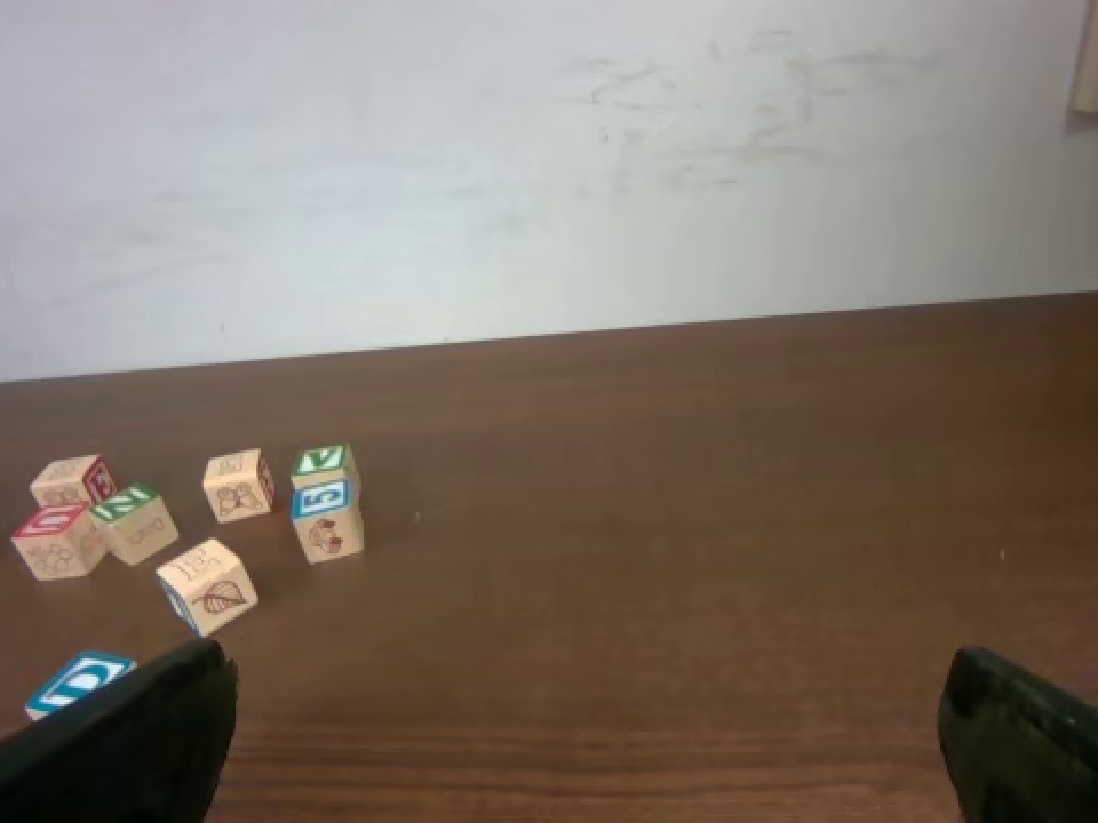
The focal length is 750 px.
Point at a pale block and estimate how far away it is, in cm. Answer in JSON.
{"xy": [207, 579], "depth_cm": 34.9}
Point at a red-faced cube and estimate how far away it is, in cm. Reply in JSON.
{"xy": [58, 540], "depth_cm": 39.5}
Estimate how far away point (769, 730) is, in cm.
28.0
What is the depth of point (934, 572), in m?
0.34
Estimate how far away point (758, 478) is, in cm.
42.1
